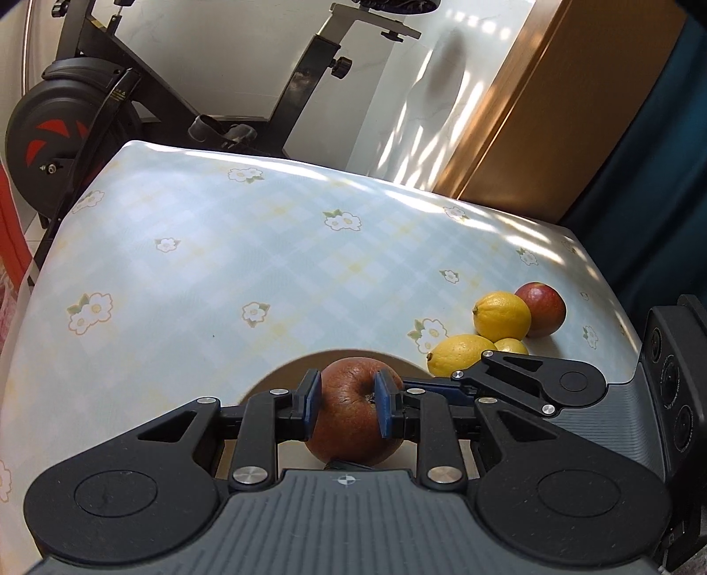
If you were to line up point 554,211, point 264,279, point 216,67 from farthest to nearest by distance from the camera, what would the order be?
point 216,67 → point 554,211 → point 264,279

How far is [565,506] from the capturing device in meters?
0.043

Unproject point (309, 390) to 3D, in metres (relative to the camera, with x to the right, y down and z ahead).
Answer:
(-0.015, 0.035, 0.122)

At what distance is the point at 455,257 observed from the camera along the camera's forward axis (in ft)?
1.331

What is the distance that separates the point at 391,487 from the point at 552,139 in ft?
2.066

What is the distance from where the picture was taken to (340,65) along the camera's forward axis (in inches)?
23.41

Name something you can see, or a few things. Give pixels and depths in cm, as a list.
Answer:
- red fruit [541,310]: 32.6 cm
- plate [274,377]: 21.0 cm
- apple [346,389]: 14.9 cm
- wooden door [530,111]: 41.4 cm

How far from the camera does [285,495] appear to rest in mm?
55

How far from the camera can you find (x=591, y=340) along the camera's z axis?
1.329ft

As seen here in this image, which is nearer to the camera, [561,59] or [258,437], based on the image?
[258,437]

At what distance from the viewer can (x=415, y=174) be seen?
27.74 inches

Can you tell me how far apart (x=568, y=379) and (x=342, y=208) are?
12.34 inches

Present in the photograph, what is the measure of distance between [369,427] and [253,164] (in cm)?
37.7

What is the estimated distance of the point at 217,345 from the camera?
0.788 ft

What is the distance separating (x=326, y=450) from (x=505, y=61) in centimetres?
58.6

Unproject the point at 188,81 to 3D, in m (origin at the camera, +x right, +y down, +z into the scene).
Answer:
(-0.481, -0.658, 0.750)

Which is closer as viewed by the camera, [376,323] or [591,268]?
[376,323]

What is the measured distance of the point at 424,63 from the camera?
2.094 ft
